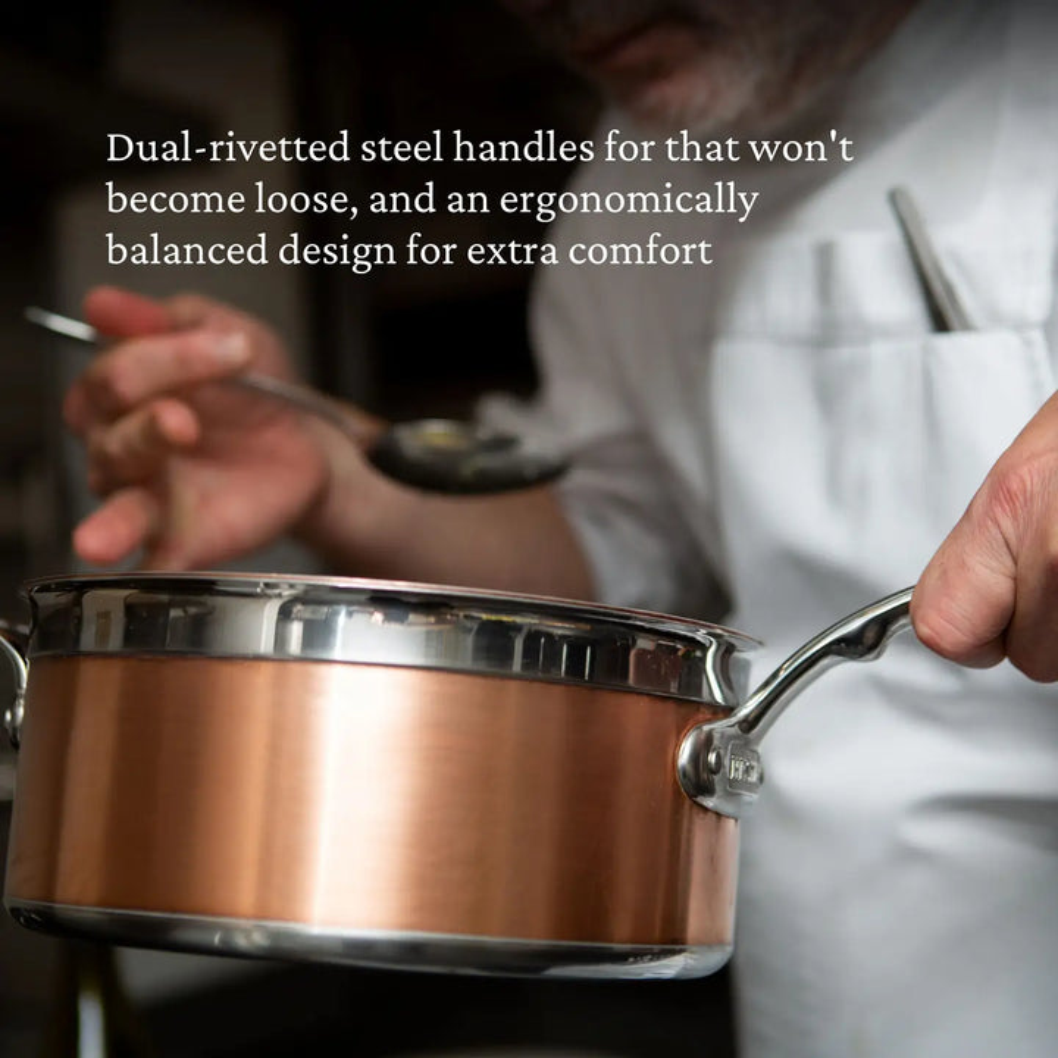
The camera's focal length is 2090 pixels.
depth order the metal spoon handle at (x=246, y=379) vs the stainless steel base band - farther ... the metal spoon handle
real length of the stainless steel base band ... 16.8 cm
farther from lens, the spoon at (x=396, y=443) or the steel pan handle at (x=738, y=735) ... the spoon
